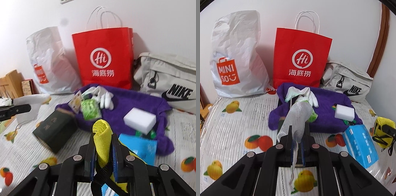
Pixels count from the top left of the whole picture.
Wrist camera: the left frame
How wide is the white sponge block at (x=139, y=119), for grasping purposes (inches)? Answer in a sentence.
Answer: The physical width of the white sponge block at (x=139, y=119) comes out to 2.3 inches.
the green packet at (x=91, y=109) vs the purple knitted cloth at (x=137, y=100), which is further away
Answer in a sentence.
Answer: As for the green packet at (x=91, y=109) and the purple knitted cloth at (x=137, y=100), the farther away is the purple knitted cloth.
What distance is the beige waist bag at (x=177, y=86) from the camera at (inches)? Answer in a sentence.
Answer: From the viewpoint of this photo, the beige waist bag at (x=177, y=86) is 12.5 inches away.
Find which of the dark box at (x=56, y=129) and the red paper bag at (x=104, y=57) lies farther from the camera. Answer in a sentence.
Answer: Between the dark box at (x=56, y=129) and the red paper bag at (x=104, y=57), the more distant from the lens is the red paper bag.
